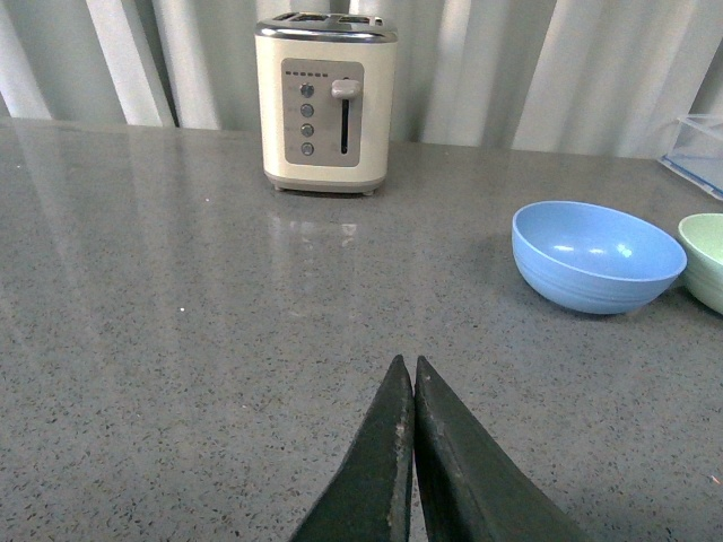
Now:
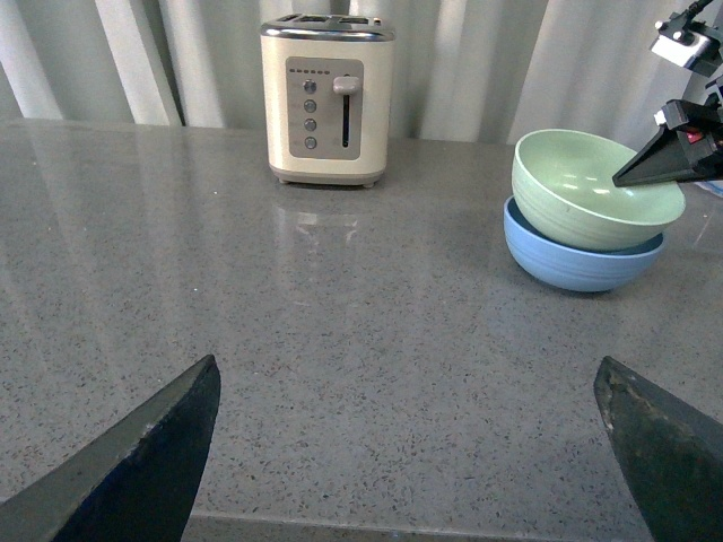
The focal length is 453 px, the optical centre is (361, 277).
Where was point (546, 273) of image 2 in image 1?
[557, 294]
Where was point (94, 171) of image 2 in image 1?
[81, 175]
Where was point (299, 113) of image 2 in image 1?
[296, 117]
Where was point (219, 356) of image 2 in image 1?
[205, 386]
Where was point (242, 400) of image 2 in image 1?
[228, 439]
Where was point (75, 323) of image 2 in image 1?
[50, 347]
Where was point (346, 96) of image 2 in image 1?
[345, 100]
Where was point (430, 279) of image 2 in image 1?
[433, 298]
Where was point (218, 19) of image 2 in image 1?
[213, 17]
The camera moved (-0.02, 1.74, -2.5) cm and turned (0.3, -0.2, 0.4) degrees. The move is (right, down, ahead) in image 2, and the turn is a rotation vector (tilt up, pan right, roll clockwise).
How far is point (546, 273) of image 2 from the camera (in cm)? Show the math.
Match in image 1: (557, 294)
Lens distortion: small
Without the rotation = (557, 294) rotated by (-0.3, 0.2, -0.4) degrees = (559, 295)
Disparity in y = 295 - 273 = 22 px
Pixels from centre = 295 - 277 = 18 px
Depth = (focal length * move down - pixels from centre * move ahead) / disparity = (453 * 1.74 - 18 * (-2.5)) / 22 = (788.22 - (-45)) / 22 = 833.22 / 22 = 37.9 cm
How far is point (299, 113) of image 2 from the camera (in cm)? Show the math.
Match in image 1: (296, 117)
Lens distortion: small
Without the rotation = (296, 117) rotated by (-0.3, 0.2, -0.4) degrees = (297, 120)
Disparity in y = 120 - 113 = 7 px, too small to triangulate
Depth by eye ≈ 50.8 cm
